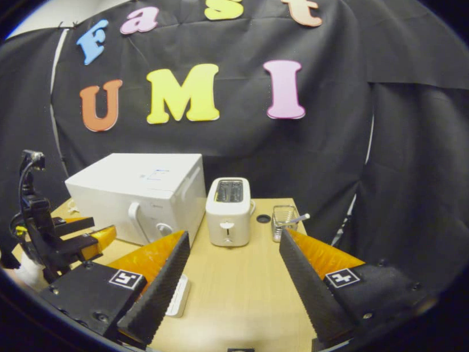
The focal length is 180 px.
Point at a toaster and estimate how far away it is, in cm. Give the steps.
Pixel: (228, 210)
Opposite edges: (205, 212), (252, 212)
Span in pixels = 252 - 205 = 47 px
Real span ≈ 13.1 cm
Depth = focal length · real span / span in pixels = 180 · 13.1 / 47 = 50.2 cm
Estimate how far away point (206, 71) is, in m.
0.74
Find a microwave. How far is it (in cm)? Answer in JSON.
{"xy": [140, 193], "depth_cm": 40.3}
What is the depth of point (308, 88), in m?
0.69
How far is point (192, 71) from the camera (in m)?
0.75
